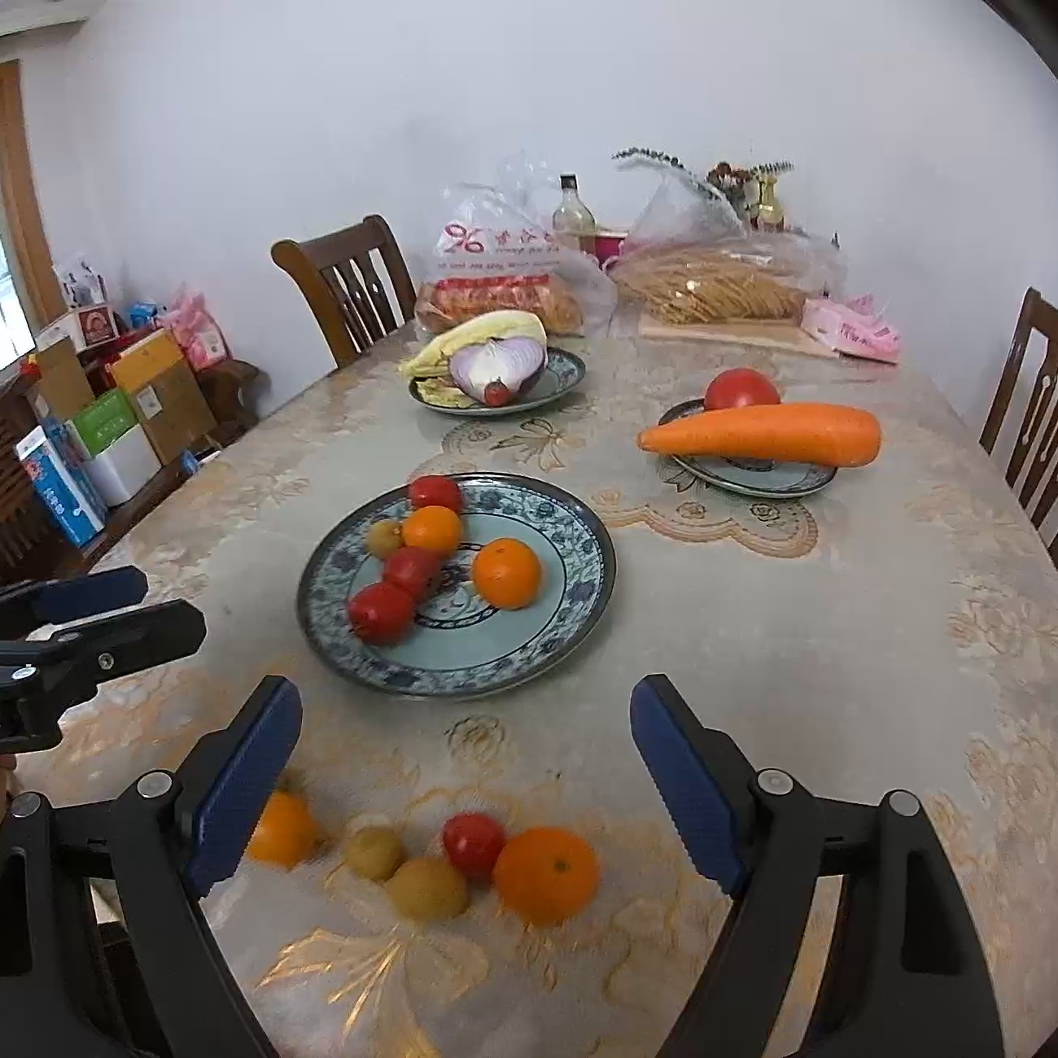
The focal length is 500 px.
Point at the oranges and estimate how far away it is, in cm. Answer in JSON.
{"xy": [505, 572], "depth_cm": 24.2}
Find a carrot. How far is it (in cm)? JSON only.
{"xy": [760, 434], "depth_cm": 28.6}
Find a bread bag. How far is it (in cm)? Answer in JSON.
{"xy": [508, 242], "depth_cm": 60.8}
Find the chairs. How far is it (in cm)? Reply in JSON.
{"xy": [345, 276], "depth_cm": 87.4}
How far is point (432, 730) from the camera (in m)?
0.22
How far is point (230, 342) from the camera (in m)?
1.60
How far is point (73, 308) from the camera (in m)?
1.27
